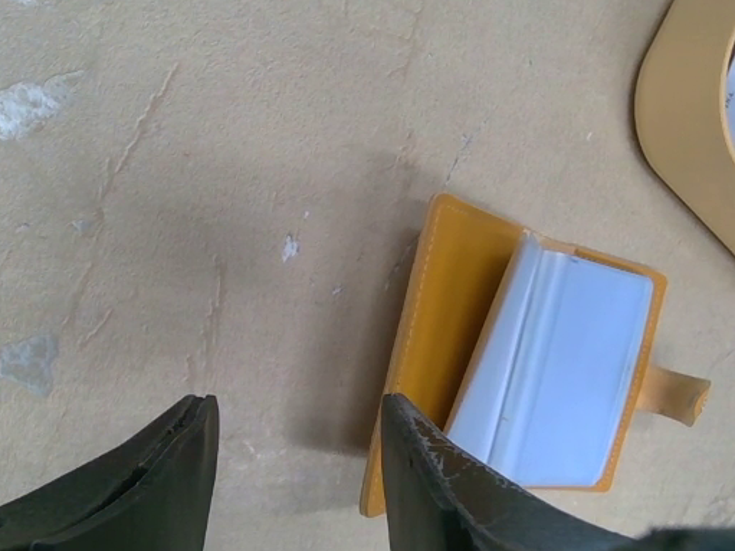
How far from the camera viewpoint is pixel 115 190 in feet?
0.572

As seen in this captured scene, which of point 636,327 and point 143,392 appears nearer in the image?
point 143,392

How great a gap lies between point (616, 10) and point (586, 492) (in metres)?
0.210

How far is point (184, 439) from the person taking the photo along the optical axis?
0.348 ft

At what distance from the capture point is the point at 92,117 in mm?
169

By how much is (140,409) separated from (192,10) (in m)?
0.119

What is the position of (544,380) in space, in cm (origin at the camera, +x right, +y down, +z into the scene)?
(7.0, 4.2, 24.7)

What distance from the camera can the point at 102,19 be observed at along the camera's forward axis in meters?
0.168

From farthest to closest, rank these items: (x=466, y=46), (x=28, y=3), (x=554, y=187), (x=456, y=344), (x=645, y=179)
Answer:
(x=645, y=179), (x=554, y=187), (x=466, y=46), (x=456, y=344), (x=28, y=3)

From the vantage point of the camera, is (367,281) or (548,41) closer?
(367,281)

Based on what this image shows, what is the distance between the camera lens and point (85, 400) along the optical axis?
17.6 centimetres

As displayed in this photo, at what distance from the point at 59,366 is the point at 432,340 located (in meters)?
0.112

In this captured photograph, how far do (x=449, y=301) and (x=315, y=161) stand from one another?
0.206 feet

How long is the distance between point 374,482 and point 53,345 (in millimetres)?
109

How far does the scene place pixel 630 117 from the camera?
0.891 feet

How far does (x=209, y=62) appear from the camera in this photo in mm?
183

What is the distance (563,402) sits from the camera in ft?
0.834

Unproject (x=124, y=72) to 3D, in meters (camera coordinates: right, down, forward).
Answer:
(-0.069, -0.057, 0.172)

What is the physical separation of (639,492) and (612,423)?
6.0cm

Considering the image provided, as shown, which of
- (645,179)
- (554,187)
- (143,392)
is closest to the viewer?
(143,392)

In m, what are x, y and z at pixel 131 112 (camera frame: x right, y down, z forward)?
(-0.068, -0.046, 0.174)

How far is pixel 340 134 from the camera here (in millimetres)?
207
